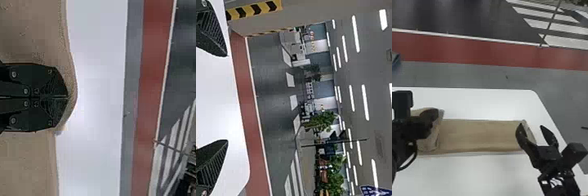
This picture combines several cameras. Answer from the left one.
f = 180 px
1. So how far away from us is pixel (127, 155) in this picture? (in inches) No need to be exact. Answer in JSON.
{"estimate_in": 105}
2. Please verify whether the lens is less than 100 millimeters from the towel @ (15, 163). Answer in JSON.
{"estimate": false}
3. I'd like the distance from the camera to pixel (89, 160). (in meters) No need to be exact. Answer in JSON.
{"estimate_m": 0.45}
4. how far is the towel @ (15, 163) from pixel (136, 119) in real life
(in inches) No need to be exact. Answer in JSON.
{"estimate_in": 95}
